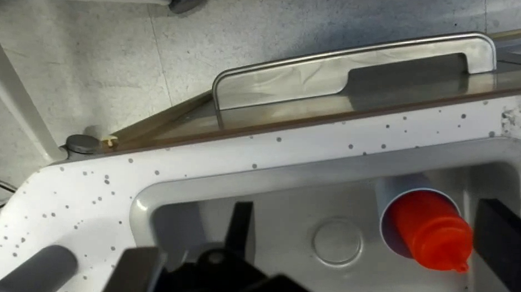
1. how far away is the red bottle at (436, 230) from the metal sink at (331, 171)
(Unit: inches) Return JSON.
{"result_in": 2.6}
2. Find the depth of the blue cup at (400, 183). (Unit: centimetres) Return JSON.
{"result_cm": 25.5}
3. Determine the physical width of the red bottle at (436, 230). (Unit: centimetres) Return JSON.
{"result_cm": 3.4}
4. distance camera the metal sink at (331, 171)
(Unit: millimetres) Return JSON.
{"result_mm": 239}
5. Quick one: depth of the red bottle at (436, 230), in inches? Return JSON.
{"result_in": 8.5}
